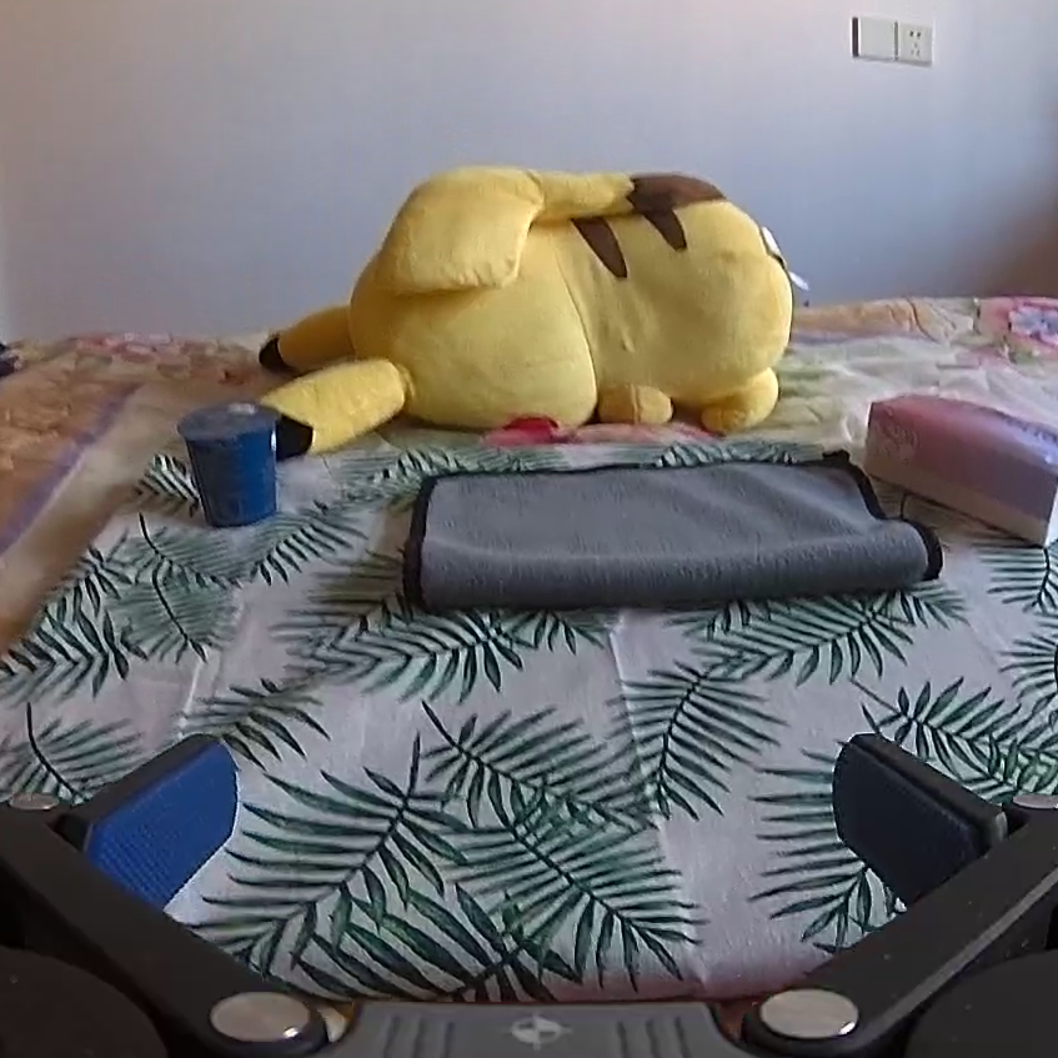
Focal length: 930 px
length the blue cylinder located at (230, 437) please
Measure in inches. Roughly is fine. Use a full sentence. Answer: At its longest, the blue cylinder located at (230, 437) measures roughly 3 inches.
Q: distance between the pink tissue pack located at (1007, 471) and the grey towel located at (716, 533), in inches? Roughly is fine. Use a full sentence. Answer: Taking depth into account, the pink tissue pack located at (1007, 471) and the grey towel located at (716, 533) are 8 inches apart.
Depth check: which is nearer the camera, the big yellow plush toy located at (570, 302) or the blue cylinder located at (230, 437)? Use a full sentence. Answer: Of the blue cylinder located at (230, 437) and the big yellow plush toy located at (570, 302), the one nearer the lens is the blue cylinder.
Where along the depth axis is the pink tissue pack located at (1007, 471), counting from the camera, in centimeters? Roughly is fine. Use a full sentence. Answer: From where the picture was taken, the pink tissue pack located at (1007, 471) is about 55 centimeters away.
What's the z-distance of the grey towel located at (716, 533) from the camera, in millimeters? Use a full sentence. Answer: The distance from the camera to the grey towel located at (716, 533) is 537 millimeters.
